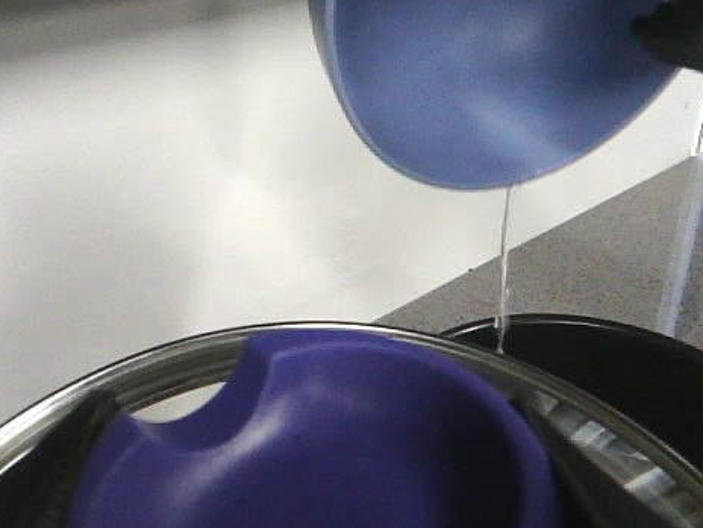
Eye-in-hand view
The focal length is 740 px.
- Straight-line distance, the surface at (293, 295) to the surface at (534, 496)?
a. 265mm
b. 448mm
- b
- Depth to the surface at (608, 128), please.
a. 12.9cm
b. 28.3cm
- b
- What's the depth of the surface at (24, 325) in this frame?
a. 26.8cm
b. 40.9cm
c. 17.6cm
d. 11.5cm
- b
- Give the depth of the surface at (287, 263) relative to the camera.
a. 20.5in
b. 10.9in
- a
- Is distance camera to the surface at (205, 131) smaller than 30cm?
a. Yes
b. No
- b
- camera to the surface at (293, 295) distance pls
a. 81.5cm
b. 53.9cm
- b
